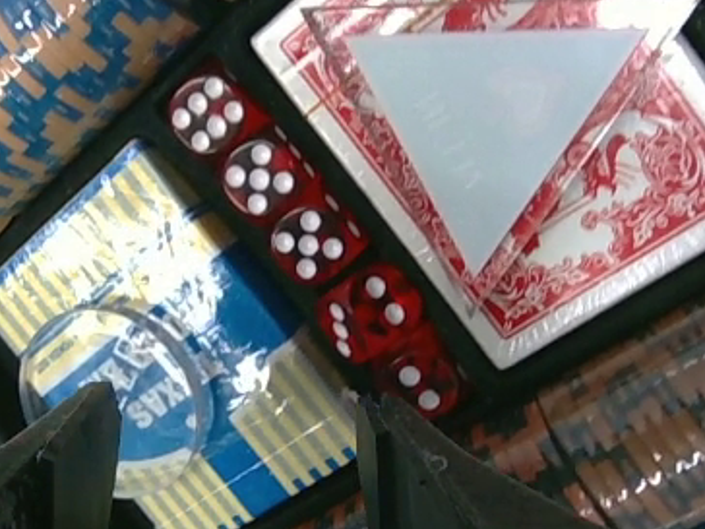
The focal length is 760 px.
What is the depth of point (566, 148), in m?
0.143
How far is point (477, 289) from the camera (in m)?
0.161
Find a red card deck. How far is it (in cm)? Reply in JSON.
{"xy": [690, 173], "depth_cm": 14.5}
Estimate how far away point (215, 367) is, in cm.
18.4
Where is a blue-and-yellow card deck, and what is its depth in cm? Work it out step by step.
Pixel: (235, 314)
Endpoints: (39, 230), (288, 496)
Size in pixels = sqrt((288 - 39)^2 + (496 - 230)^2) = 364 px
Physical size: about 9.0 cm
Depth = focal length * physical size / size in pixels = 760 * 9.0 / 364 = 18.8 cm
